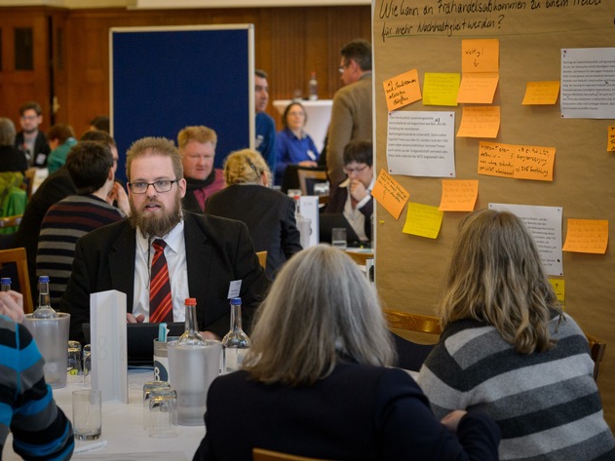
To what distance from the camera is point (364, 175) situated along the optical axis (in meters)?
5.99

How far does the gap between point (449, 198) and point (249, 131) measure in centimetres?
425

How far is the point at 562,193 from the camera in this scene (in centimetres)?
340

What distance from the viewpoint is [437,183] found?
3.70 metres

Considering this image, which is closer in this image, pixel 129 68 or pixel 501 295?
pixel 501 295

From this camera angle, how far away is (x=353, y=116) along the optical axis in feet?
23.8

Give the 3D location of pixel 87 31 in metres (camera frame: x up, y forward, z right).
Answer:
(2.94, 13.82, -3.26)

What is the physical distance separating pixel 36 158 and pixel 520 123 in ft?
28.8

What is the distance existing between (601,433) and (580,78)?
1441 mm

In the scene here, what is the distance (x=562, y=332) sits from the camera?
2333 mm

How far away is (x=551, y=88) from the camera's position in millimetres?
3361

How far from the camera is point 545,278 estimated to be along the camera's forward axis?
237 centimetres

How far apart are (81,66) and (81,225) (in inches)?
387

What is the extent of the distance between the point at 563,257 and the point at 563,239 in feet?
0.23

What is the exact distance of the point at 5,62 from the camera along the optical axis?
44.8ft

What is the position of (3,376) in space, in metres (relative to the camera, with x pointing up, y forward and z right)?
(-0.29, 1.85, -0.60)

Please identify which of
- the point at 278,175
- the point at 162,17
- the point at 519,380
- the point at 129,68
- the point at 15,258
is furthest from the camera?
the point at 162,17

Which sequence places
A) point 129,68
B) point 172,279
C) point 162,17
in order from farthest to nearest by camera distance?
1. point 162,17
2. point 129,68
3. point 172,279

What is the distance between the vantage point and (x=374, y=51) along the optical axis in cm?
379

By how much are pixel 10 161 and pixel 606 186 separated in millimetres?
6779

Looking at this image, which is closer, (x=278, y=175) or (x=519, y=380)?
(x=519, y=380)

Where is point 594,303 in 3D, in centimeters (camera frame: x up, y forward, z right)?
(-26, 340, 104)

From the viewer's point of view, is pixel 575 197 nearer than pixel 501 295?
No
